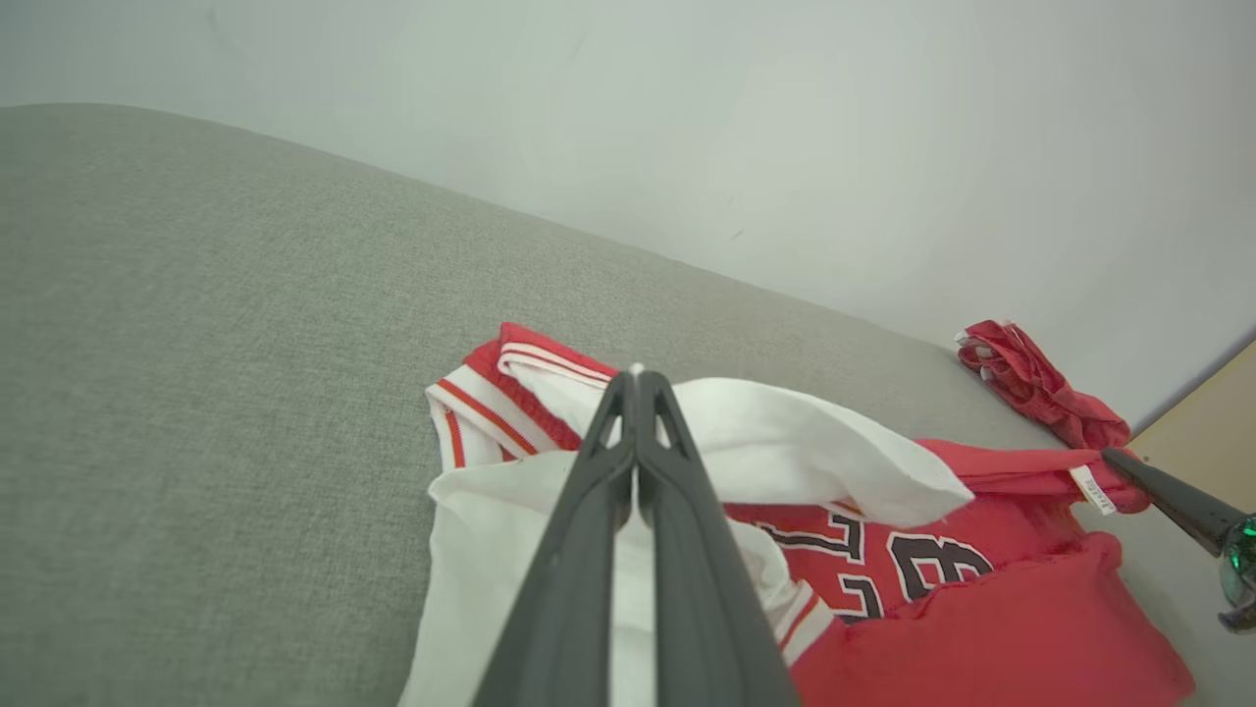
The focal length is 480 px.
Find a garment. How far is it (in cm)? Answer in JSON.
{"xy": [969, 610], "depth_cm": 20.8}
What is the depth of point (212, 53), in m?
0.41
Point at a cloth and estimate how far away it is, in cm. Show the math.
Position in the image: (1001, 352)
Endpoints: (1020, 413), (1057, 371)
Size in pixels = √((1057 - 1020)² + (413 - 371)²) = 56 px
True size ≈ 5.2 cm
Depth = focal length × true size / size in pixels = 480 × 5.2 / 56 = 44.6 cm
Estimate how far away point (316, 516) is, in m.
0.14
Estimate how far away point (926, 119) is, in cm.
55.7
